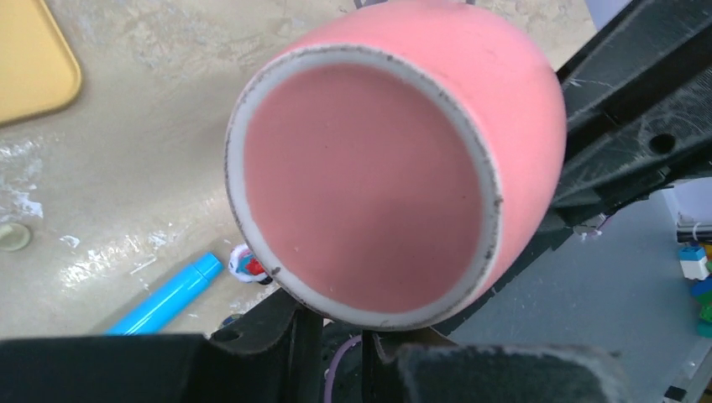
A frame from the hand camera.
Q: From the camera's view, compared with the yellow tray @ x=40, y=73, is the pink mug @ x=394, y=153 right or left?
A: Right
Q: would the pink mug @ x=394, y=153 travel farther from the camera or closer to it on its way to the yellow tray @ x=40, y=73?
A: Farther
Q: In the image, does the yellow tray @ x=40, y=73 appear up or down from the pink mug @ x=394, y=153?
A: Up
